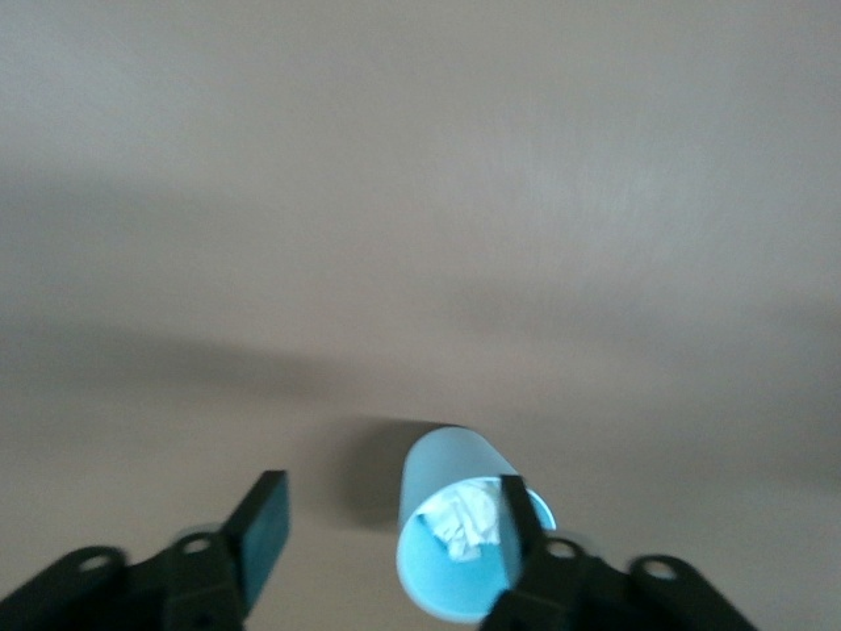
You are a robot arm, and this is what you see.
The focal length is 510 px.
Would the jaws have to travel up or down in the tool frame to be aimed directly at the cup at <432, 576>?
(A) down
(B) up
A
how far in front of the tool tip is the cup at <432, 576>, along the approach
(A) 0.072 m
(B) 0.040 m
A
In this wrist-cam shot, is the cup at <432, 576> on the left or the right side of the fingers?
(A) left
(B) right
B
